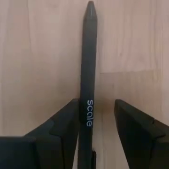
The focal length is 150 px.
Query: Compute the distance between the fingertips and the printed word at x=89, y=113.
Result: about 1.6 cm
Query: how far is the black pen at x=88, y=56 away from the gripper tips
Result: about 4.0 cm
